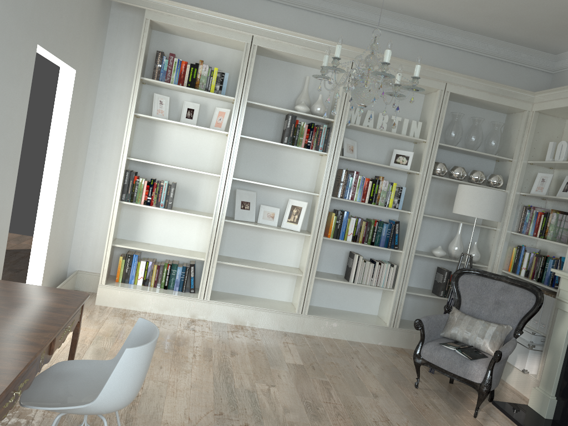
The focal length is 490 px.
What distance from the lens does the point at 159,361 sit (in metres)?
3.59

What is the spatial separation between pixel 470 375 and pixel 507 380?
1.20 metres

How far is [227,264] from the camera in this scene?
474cm

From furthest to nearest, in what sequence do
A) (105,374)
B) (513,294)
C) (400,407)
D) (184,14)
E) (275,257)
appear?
(275,257) > (184,14) > (513,294) > (400,407) > (105,374)

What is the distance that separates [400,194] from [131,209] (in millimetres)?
2693

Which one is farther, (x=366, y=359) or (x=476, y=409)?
(x=366, y=359)

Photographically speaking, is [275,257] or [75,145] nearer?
[75,145]

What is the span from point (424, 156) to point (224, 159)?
1.98 meters

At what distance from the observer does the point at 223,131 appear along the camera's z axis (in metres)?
4.70

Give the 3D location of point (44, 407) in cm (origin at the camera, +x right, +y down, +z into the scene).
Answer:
(-94, 76, 192)

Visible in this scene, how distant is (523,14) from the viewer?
442cm

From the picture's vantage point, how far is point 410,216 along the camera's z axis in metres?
4.98

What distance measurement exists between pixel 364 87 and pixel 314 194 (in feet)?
7.07

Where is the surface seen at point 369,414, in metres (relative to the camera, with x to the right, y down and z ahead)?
(0.59, 1.40, 3.41)

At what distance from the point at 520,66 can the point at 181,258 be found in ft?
13.7

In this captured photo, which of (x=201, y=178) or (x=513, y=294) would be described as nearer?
(x=513, y=294)

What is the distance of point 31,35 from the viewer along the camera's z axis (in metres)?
2.90

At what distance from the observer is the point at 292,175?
200 inches

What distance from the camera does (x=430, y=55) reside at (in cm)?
517

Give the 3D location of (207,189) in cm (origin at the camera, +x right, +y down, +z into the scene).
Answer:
(-77, -24, 497)

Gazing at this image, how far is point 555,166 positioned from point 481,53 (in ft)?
4.66

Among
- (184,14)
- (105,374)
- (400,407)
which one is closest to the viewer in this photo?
(105,374)

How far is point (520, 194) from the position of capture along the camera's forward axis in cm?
506
